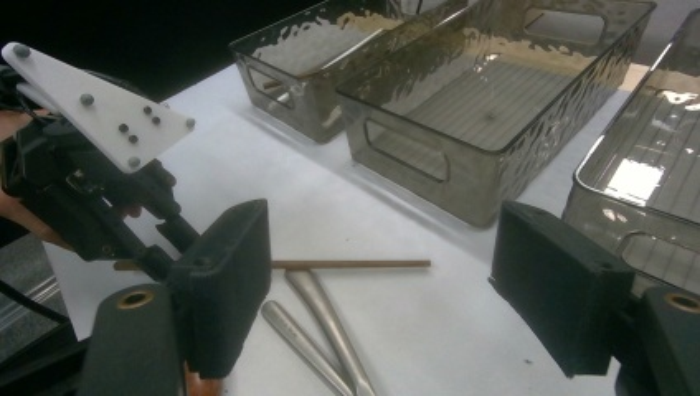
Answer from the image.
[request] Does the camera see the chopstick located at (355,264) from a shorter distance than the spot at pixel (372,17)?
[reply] Yes
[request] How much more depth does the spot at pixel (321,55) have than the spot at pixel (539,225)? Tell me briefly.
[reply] The spot at pixel (321,55) is farther by 0.42 m.
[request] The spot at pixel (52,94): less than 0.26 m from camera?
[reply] Yes
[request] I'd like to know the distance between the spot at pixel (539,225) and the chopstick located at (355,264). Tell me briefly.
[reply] Somewhere around 0.19 m.
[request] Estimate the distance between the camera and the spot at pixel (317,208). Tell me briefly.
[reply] I'd estimate 0.32 m.
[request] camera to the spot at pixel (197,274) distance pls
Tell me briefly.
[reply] Maybe 0.07 m.
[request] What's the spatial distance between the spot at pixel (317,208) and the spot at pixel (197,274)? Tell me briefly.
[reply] It's about 0.25 m.
